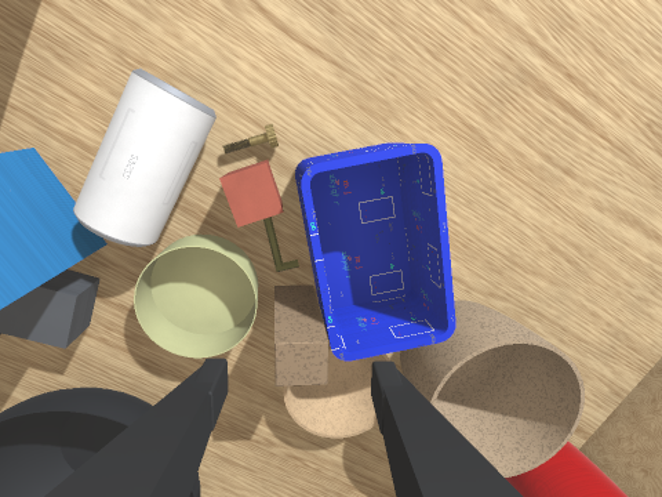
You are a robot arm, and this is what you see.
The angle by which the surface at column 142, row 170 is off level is 15 degrees.
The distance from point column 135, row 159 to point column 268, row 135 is 4.2 inches.
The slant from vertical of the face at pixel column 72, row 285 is 0 degrees.
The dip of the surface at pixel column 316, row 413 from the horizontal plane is 50 degrees.
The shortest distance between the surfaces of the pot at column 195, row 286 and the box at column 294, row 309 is 0.6 inches.
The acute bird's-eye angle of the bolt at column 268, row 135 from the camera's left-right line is 14 degrees.
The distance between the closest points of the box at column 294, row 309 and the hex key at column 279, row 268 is 0.6 inches.
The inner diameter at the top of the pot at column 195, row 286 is 4.0 inches.
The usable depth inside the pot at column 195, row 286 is 1.6 inches.
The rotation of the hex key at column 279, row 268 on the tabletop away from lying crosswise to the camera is 79 degrees.
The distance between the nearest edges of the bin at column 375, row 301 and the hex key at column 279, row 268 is 0.5 inches.
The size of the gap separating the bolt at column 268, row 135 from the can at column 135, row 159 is 0.7 inches.
